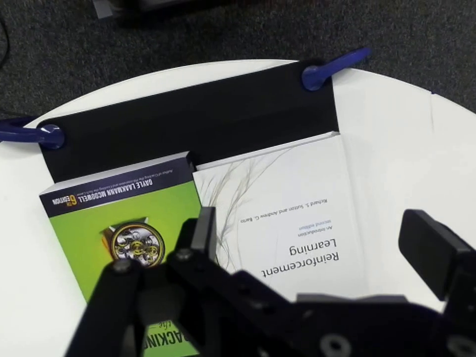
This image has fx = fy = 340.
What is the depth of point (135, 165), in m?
0.418
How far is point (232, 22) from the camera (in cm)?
108.4
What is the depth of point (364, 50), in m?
0.396
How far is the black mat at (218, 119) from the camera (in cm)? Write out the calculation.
Actual span: about 37.1 cm
Edges: (45, 159), (332, 93)
Span in the image = sqrt((332 - 45)^2 + (159 - 93)^2) = 294 px
Depth = focal length * actual span / span in the image = 340 * 37.1 / 294 = 42.9 cm
